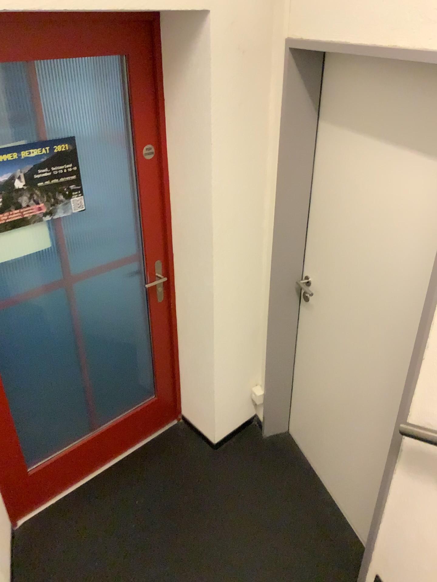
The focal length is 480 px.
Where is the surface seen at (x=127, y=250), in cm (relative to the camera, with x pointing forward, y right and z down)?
(223, -41, -16)

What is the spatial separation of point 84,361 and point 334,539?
1.41 metres

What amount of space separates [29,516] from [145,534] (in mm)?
571

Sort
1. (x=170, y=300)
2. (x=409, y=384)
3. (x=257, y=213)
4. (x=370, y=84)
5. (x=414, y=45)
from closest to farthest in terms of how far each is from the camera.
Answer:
1. (x=414, y=45)
2. (x=409, y=384)
3. (x=370, y=84)
4. (x=257, y=213)
5. (x=170, y=300)

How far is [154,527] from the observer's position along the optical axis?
89.1 inches

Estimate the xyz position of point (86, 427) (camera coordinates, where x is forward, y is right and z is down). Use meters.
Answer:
(2.50, -0.68, 0.74)

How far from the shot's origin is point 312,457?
255cm

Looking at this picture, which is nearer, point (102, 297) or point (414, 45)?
point (414, 45)

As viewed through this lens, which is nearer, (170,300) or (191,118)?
(191,118)

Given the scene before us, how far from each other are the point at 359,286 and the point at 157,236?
967 mm

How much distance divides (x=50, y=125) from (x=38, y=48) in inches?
10.5

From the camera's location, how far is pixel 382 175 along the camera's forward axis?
5.36 ft

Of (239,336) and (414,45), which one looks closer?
(414,45)

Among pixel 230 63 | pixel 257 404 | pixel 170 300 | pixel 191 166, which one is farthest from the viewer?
pixel 257 404

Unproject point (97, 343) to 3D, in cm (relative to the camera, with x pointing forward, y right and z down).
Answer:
(231, -57, 28)

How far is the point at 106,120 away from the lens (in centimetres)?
202

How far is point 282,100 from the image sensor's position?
189 cm

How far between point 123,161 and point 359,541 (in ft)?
6.36

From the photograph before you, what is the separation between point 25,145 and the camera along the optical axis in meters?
1.73

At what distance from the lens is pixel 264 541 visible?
7.22 ft

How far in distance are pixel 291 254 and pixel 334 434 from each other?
862 millimetres

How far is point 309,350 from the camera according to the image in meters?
2.37

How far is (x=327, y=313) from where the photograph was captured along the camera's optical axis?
2.15 metres
